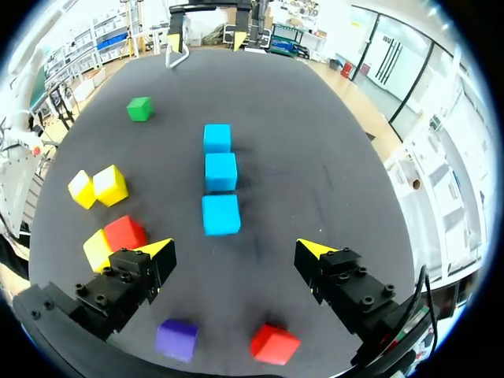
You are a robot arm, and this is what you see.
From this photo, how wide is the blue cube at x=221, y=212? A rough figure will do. about 1in
